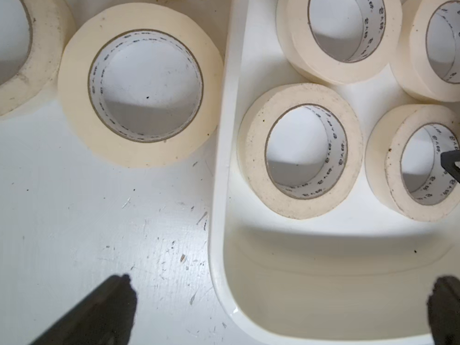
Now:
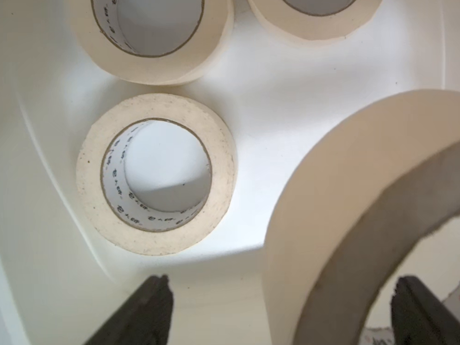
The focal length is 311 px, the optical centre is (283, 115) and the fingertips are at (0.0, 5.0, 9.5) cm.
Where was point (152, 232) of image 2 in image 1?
[289, 196]
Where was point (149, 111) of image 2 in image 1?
[320, 99]
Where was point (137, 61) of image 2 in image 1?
[324, 57]
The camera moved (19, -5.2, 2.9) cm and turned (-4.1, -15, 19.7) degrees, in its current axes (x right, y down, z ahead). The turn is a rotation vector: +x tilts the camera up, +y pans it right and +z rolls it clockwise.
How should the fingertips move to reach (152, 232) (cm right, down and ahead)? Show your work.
Same point in image 1: (289, 196)
Lens distortion: small
With the camera's turn undone = (289, 196) rotated by (4.1, 15, -19.7) degrees = (395, 155)
Parallax in x = 395 - 152 = 243 px
Pixels from centre = 395 - 283 = 112 px
Depth = (focal length · move right - pixels from centre · move ahead) / parallax = (311 · 19 - 112 · 2.9) / 243 = (5909 - 324.8) / 243 = 5584.2 / 243 = 23.0 cm
Right of the camera ≈ -9.6 cm
Down from the camera ≈ 8.1 cm
From the fingertips = (right, down, depth) - fingertips = (-9.6, 8.1, 23.0) - (0.0, 5.0, 9.5) = (-9.6, 3.1, 13.5) cm
Between the fingers? no
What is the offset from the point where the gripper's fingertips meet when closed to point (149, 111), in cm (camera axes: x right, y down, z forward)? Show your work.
Same point in image 1: (320, 99)
Lens distortion: small
With the camera's turn undone = (320, 99) rotated by (4.1, 15, -19.7) degrees = (394, 48)
Parallax in x = 394 - 149 = 245 px
Pixels from centre = 394 - 283 = 111 px
Depth = (focal length · move right - pixels from centre · move ahead) / parallax = (311 · 19 - 111 · 2.9) / 245 = (5909 - 321.9) / 245 = 5587.1 / 245 = 22.8 cm
Right of the camera = (x - centre x) · depth / focal length = (149 - 283) · 22.8 / 311 = -9.8 cm
Down from the camera = (y - centre y) · depth / focal length = (111 - 115) · 22.8 / 311 = -0.3 cm
From the fingertips = (right, down, depth) - fingertips = (-9.8, -0.3, 22.8) - (0.0, 5.0, 9.5) = (-9.8, -5.3, 13.3) cm
Between the fingers? no
